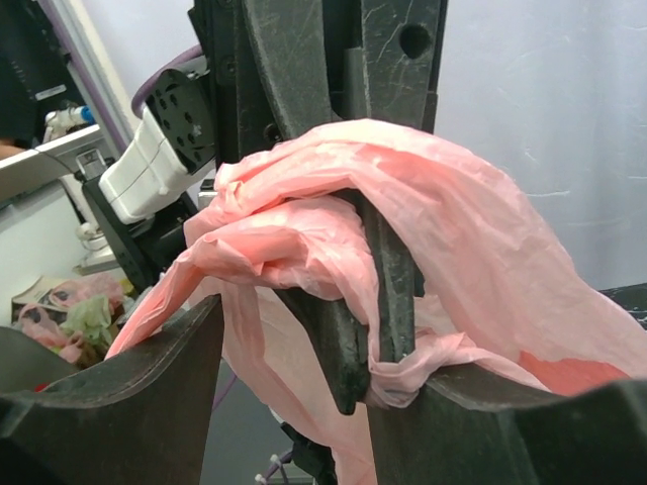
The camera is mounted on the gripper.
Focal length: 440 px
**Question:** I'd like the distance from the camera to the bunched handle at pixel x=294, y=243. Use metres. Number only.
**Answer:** 0.082

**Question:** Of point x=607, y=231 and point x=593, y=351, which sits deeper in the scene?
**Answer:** point x=607, y=231

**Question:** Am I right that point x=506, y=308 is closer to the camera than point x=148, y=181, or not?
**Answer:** Yes.

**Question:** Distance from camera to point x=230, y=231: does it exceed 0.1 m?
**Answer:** No.

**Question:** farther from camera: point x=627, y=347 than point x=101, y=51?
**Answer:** No.

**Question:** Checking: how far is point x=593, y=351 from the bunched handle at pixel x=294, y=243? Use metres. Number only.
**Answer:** 0.068

